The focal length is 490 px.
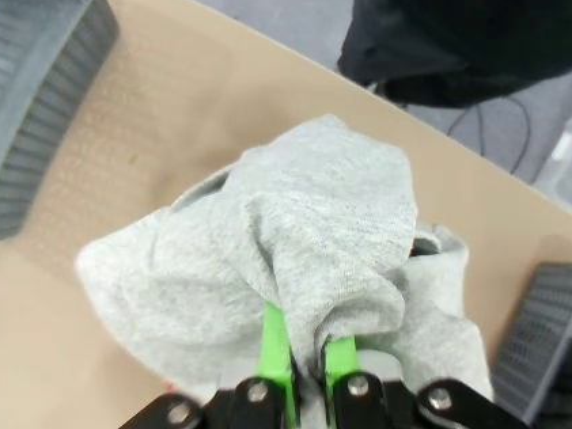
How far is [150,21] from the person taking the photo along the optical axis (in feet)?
1.738

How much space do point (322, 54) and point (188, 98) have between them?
3.205 ft

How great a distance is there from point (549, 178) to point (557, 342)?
110.8 centimetres

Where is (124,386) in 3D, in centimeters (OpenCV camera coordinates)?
(-18.8, 19.6, 52.6)

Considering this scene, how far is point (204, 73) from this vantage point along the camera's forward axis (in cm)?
53.3

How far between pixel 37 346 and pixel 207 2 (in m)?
1.190

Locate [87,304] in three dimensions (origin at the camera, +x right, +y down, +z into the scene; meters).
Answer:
(-0.225, 0.102, 0.524)

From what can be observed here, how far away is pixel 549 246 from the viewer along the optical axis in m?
0.553

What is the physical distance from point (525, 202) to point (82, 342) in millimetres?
548

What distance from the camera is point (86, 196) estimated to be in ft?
1.723

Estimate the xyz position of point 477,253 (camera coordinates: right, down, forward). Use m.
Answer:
(0.223, 0.046, 0.548)

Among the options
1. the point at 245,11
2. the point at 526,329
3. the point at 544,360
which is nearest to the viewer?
the point at 544,360

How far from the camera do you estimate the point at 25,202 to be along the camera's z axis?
19.70 inches

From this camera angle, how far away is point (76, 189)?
0.524m

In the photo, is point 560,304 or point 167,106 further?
point 167,106

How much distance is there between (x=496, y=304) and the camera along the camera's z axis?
54.9cm

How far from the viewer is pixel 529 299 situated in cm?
53.2

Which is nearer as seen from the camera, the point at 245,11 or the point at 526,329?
the point at 526,329

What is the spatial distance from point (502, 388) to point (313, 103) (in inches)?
15.18

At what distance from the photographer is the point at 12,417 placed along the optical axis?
1.699 ft

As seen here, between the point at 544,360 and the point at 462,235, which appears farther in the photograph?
the point at 462,235

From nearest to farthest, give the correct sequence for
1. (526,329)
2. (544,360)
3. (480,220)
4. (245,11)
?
(544,360) → (526,329) → (480,220) → (245,11)

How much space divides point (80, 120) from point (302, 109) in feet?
0.829
